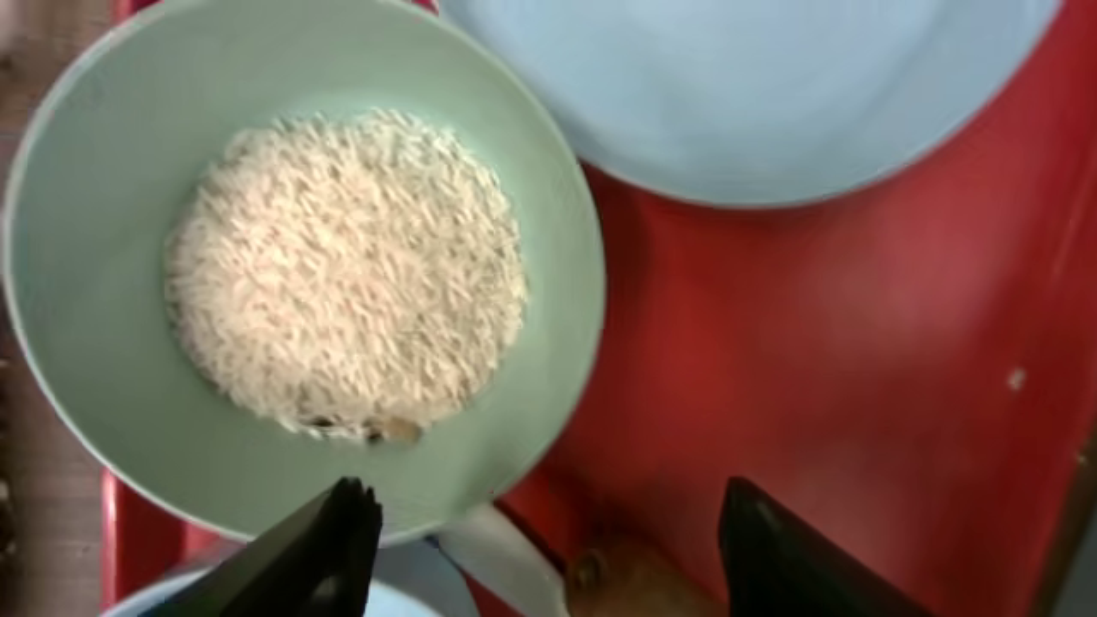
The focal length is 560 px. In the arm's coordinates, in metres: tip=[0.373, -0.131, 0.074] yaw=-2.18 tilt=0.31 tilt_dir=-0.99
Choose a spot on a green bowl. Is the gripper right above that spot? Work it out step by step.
Green bowl: pixel (208, 67)
Going straight down, the gripper lands at: (526, 428)
Offset right in the picture ~ -0.067 m
Offset up in the picture ~ 0.079 m
Picture right, in the arm's axes = (cos(yaw), sin(yaw)) = (cos(-2.18), sin(-2.18)) = (-0.572, -0.820)
Picture up, in the arm's axes = (-sin(yaw), cos(yaw)) = (0.820, -0.572)
Move = offset right * picture right + offset up * picture up = -0.067 * (-0.572, -0.820) + 0.079 * (0.820, -0.572) = (0.103, 0.010) m
Goal = tip + move = (0.373, -0.131) + (0.103, 0.010) = (0.476, -0.121) m
Distance to move = sqrt(0.103**2 + 0.010**2) = 0.103 m
Lined up (within 0.02 m)? 0.103 >= 0.02, so no
